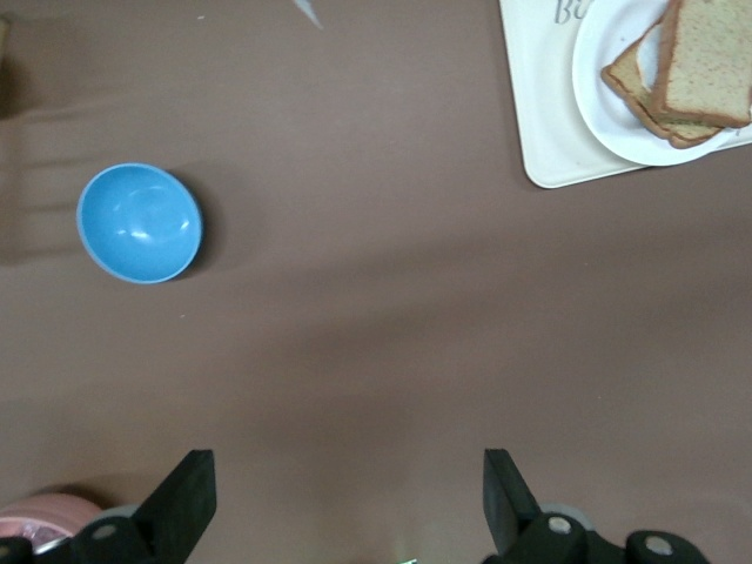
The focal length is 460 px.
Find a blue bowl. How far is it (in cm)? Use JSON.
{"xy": [136, 216], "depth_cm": 54.7}
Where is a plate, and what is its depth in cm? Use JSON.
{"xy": [612, 26], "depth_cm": 51.6}
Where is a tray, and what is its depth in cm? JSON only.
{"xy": [562, 155], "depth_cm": 55.1}
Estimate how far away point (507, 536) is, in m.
0.121
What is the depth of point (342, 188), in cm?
55.5
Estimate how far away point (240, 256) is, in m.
0.572
